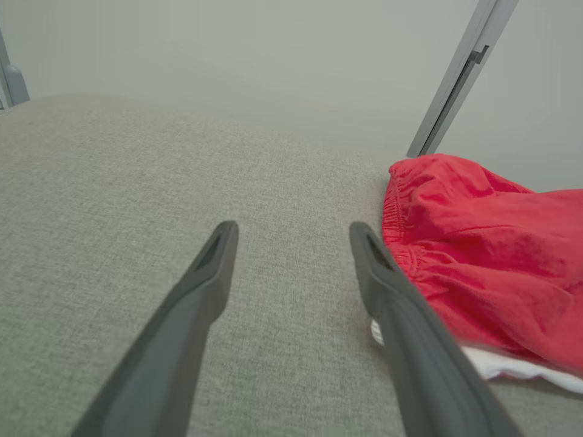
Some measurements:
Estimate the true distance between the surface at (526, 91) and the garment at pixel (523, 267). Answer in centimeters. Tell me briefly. My estimate is 61.0 cm.
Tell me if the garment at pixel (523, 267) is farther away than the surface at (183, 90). No.
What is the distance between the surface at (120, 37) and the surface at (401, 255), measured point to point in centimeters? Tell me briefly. The distance is about 76.5 cm.
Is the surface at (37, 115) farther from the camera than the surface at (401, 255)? Yes.
